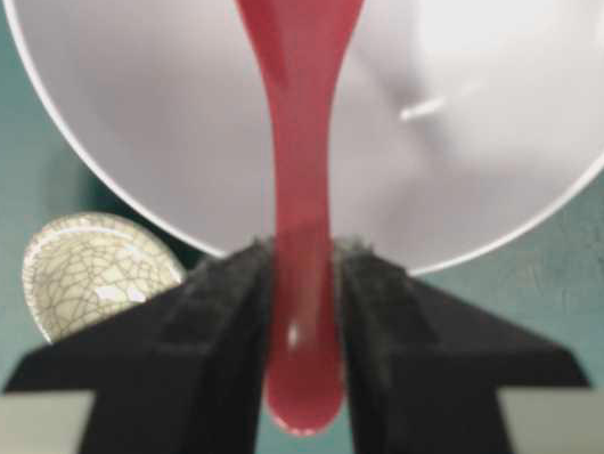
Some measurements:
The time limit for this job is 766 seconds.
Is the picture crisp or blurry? It is fairly blurry and soft, especially around the gripper at the bottom.
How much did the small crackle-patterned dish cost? Can't tell from the photo.
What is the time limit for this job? 766 seconds
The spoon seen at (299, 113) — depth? About 161mm
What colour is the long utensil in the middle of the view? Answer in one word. Red
